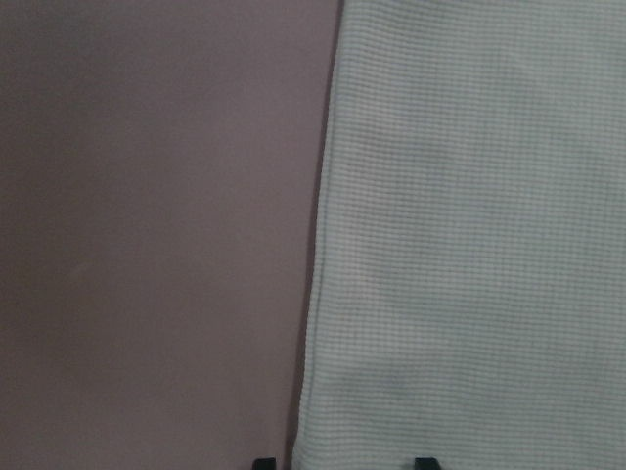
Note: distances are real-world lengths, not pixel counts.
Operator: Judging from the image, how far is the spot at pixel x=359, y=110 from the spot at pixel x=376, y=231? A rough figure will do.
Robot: 4 centimetres
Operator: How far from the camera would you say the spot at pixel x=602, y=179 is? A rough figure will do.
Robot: 16 centimetres
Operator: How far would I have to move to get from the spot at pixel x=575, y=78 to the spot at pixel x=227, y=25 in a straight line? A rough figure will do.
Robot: 12 centimetres
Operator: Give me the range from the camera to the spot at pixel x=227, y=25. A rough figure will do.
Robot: 16 centimetres
